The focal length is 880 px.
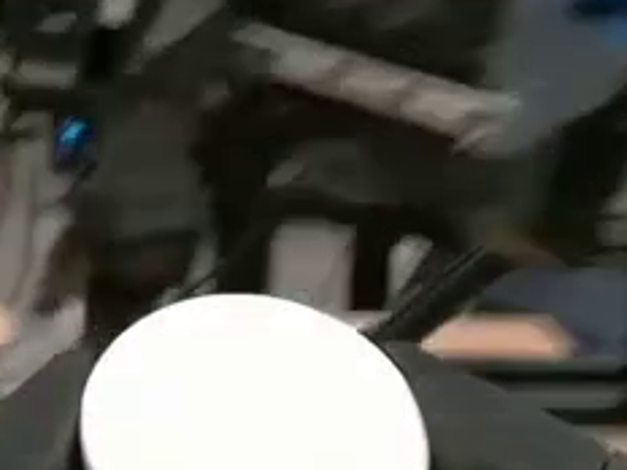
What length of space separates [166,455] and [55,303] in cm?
59.5

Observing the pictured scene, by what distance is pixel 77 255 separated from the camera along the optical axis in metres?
0.547

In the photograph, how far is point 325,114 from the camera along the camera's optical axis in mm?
258

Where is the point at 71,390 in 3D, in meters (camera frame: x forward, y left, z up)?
(0.090, 0.026, -0.016)

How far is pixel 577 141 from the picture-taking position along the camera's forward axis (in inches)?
9.49

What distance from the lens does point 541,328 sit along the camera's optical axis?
2.468 feet

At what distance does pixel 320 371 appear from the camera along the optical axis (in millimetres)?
104

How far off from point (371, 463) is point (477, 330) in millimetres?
658

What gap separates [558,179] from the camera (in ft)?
0.794

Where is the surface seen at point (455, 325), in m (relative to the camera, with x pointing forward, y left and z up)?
(0.741, -0.109, -0.073)

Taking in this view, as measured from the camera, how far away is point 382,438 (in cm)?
9.7

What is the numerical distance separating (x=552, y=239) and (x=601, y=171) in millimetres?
22

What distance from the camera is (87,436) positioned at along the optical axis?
92 millimetres

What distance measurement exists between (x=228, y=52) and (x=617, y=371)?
49.0 centimetres

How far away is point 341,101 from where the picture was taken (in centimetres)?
25.2

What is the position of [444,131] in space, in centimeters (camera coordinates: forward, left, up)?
(25.1, -3.4, 2.9)
